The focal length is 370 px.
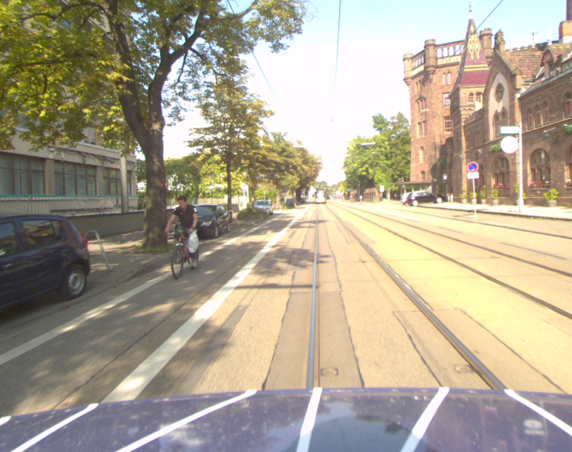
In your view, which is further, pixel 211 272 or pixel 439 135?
pixel 439 135

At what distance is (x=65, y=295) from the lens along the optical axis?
6734 millimetres

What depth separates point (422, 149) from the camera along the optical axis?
54688 mm

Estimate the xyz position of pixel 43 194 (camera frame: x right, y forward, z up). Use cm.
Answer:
(-1594, 2646, 221)

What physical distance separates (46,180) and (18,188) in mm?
2179

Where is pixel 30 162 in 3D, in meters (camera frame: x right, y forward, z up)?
(-16.05, 25.25, 4.14)

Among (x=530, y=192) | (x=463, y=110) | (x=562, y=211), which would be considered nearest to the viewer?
(x=562, y=211)

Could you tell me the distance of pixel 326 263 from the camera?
928cm

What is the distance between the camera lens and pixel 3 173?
930 inches

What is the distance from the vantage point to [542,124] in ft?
74.8

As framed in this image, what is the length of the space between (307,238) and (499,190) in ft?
70.5

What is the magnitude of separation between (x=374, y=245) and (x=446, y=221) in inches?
459

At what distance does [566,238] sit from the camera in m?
11.9

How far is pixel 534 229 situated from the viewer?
14.8 metres

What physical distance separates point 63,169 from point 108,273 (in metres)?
22.9

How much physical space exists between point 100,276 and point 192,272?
7.15ft

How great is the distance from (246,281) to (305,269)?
1.53 metres

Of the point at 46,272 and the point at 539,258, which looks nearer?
the point at 46,272

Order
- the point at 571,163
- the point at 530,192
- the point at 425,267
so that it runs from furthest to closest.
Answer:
the point at 530,192
the point at 571,163
the point at 425,267

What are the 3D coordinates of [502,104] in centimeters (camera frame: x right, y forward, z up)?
(1709, 2727, 954)

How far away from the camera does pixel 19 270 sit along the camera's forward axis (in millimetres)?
5700

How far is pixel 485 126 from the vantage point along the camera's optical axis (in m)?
31.2

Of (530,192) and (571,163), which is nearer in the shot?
(571,163)
